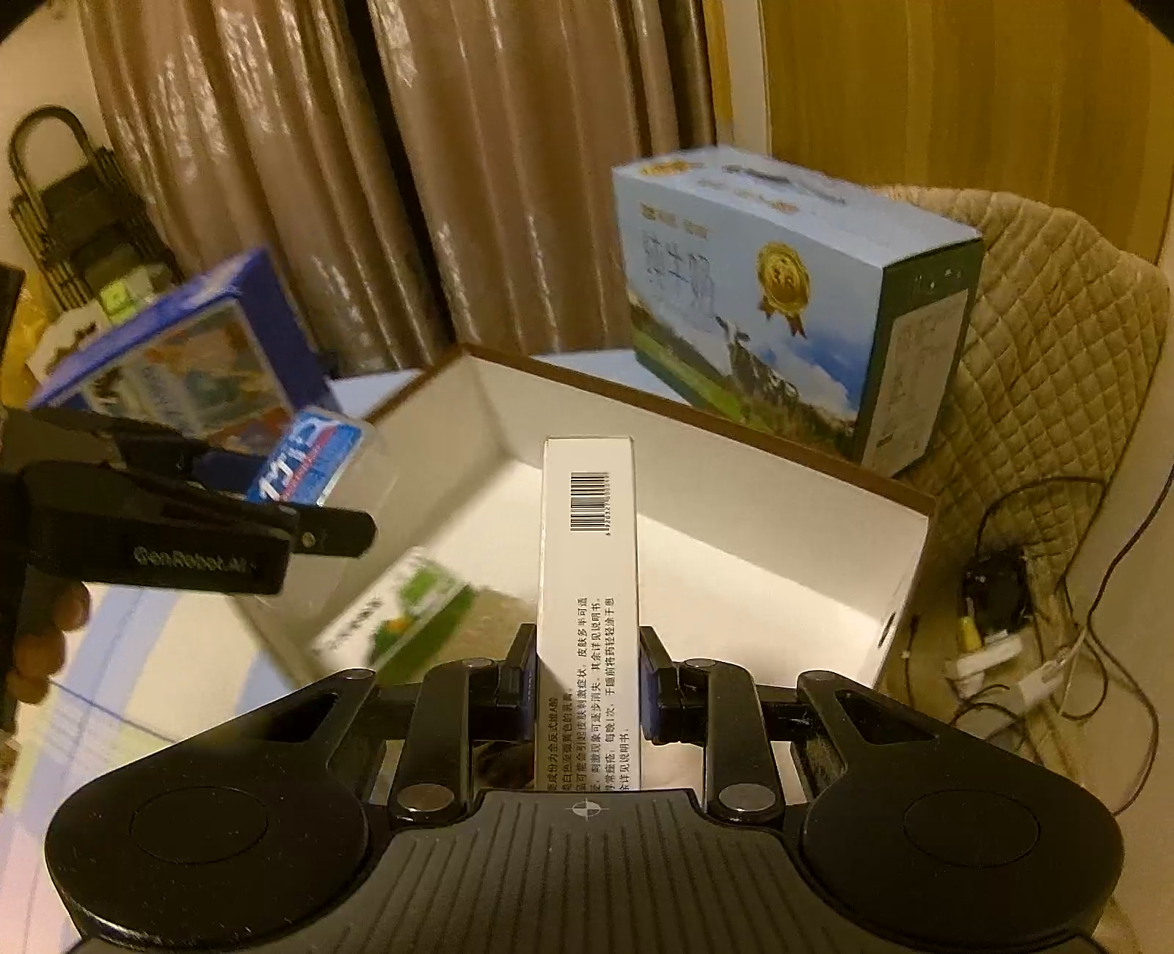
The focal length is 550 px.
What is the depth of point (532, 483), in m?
0.443
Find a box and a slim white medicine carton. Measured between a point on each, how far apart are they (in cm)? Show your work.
Box: at (704, 470), depth ≈ 32.4 cm
Slim white medicine carton: at (587, 573), depth ≈ 12.2 cm
Gap across the image ≈ 7.9 cm
Depth gap = 32.4 - 12.2 = 20.2 cm
Distance = sqrt(gap across the image^2 + depth gap^2) = sqrt(7.9^2 + 20.2^2) = 21.7 cm
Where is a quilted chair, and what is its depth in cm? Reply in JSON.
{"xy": [1041, 352], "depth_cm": 40.0}
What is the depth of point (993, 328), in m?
0.392
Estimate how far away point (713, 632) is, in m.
0.333
